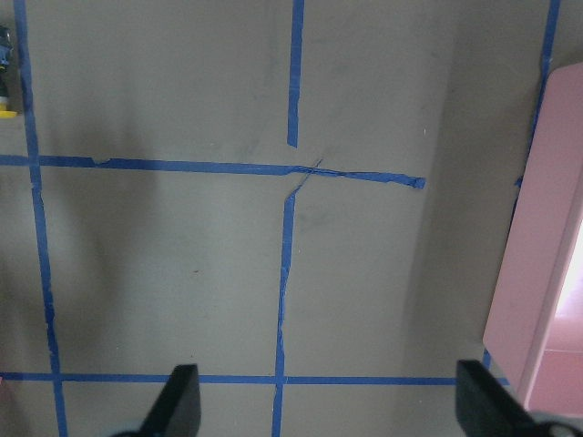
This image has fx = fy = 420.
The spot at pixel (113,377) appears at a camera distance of 46.1 centimeters.
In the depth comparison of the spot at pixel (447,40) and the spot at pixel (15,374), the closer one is the spot at pixel (447,40).
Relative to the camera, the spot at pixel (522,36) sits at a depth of 39.0 centimeters.
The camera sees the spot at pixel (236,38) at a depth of 37.7 centimeters.
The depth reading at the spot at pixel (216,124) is 39.6 centimeters.
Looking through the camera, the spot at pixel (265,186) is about 41.4 centimeters away.
